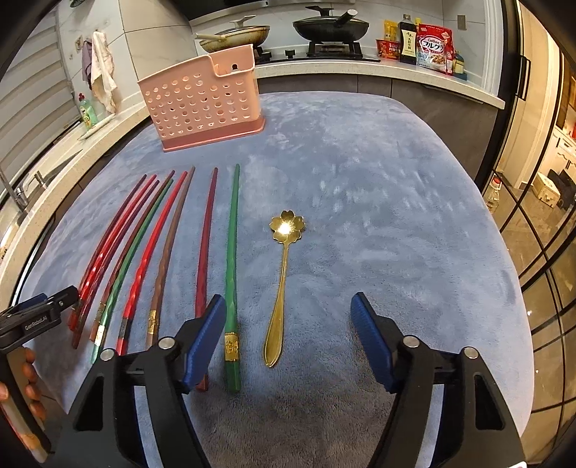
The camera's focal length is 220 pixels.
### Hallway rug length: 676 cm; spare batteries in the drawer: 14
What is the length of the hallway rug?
676 cm

### Which one is farther, camera-wise: the gold flower-bowled spoon located at (284, 284) or the dark red chopstick located at (205, 248)?
The dark red chopstick

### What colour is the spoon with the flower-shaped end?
Gold

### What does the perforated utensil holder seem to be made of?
It seems to be made of plastic.

### Quick sanity check: the green chopstick located at (232, 266) more than 2.6 inches out from the camera? Yes or no?
Yes

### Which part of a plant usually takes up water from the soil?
The roots

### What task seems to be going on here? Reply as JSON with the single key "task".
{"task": "sorting chopsticks and a spoon, perhaps to put them in a utensil holder"}

